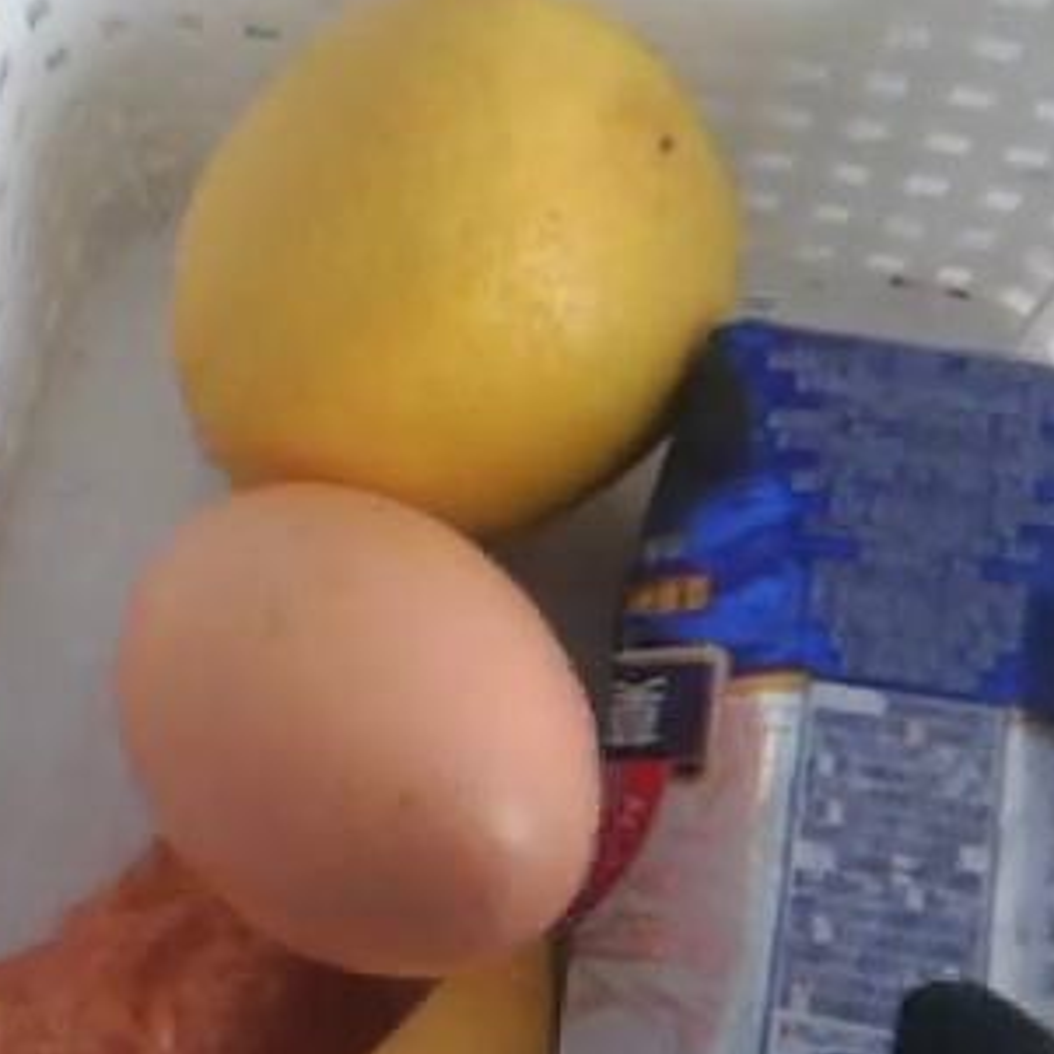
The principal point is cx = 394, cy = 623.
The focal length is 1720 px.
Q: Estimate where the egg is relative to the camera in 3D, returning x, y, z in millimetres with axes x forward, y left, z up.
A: (160, 3, -9)
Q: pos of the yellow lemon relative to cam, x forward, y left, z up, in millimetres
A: (170, -6, 38)
